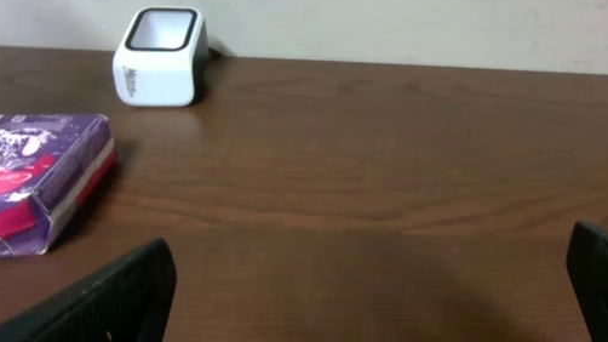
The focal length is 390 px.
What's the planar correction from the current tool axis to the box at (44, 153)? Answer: Left 23.6 cm; down 7.0 cm.
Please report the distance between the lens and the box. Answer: 29.0 cm.
